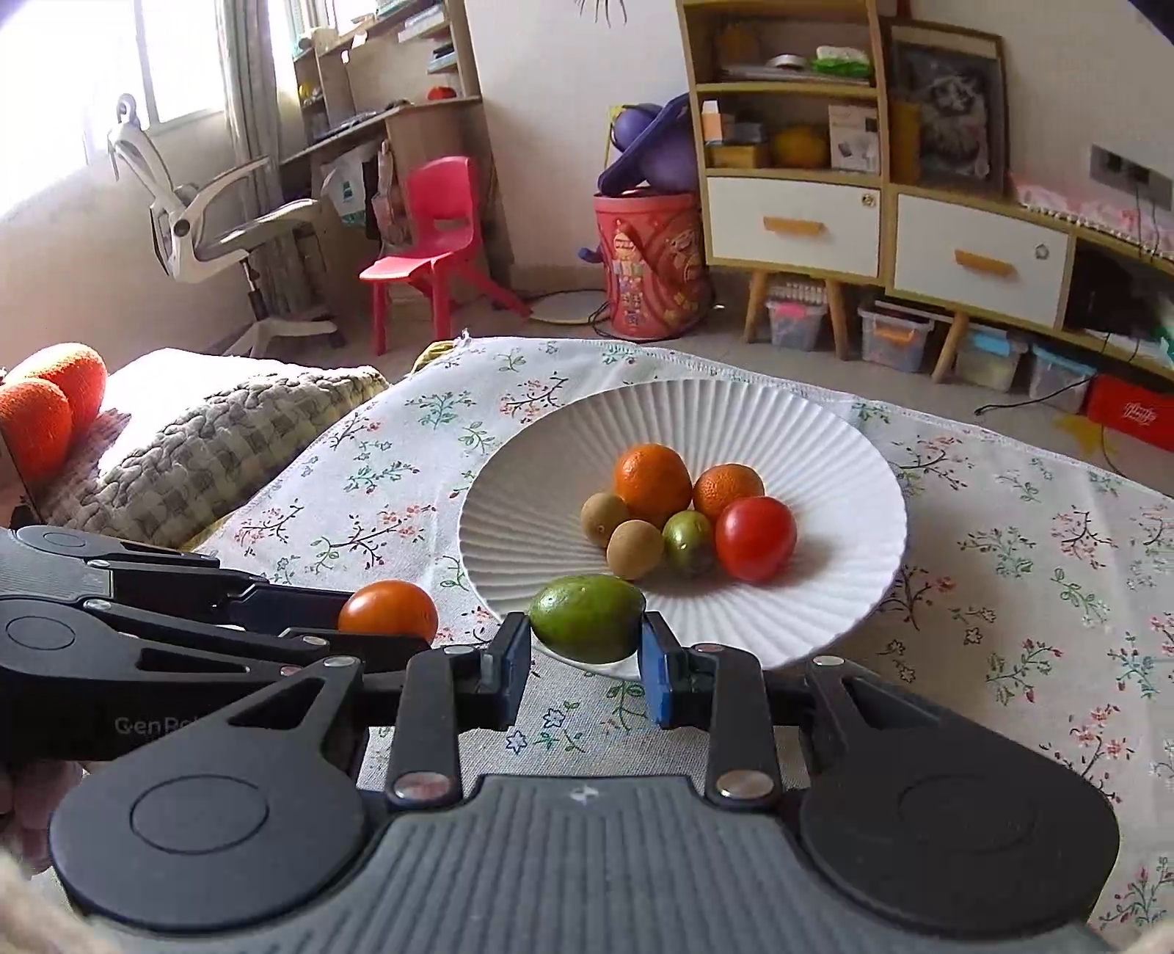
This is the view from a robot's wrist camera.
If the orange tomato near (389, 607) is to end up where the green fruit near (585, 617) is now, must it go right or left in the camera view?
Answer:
Right.
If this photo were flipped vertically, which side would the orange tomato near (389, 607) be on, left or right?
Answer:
Left.
